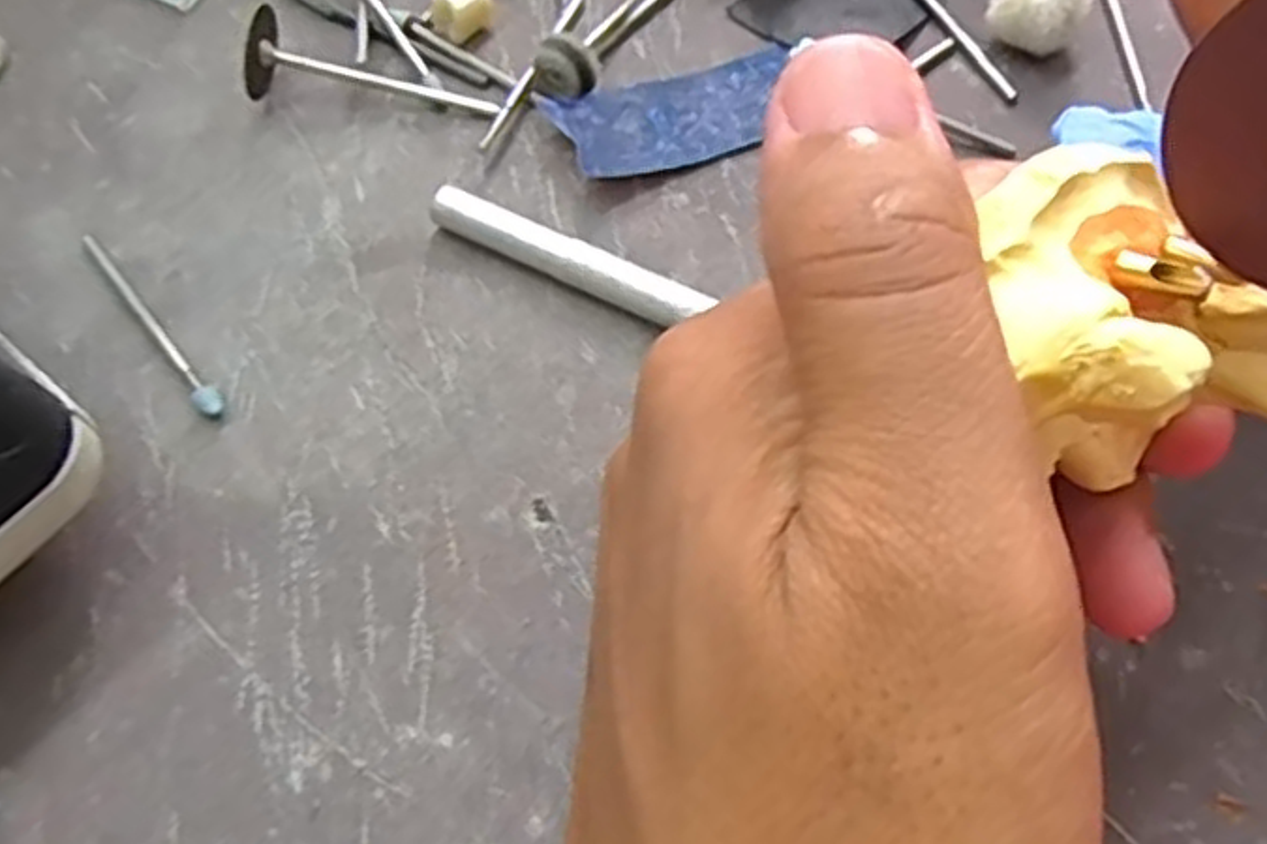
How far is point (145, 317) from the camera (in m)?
0.185
